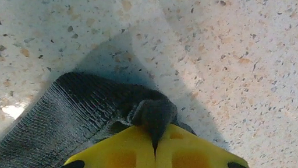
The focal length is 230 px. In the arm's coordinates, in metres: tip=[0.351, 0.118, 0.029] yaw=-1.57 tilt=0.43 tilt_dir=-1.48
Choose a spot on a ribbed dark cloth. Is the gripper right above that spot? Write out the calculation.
Ribbed dark cloth: at (53, 124)
Going straight down, the gripper lands at: (139, 109)
Error right in the picture ~ -0.037 m
Error up in the picture ~ 0.011 m (as if seen from straight overhead; perspective puts the point's pixel below the landing spot)
Picture right, in the arm's axes = (cos(yaw), sin(yaw)) = (cos(-1.57), sin(-1.57)) = (0.001, -1.000)
Picture up, in the arm's axes = (-sin(yaw), cos(yaw)) = (1.000, 0.001)
Move = error right * picture right + error up * picture up = -0.037 * (0.001, -1.000) + 0.011 * (1.000, 0.001) = (0.011, 0.037) m
New position = tip + move = (0.351, 0.118) + (0.011, 0.037) = (0.362, 0.155) m
Length of the move = sqrt(0.011**2 + 0.037**2) = 0.039 m
Lined up (within 0.02 m)? 0.039 >= 0.02, so no
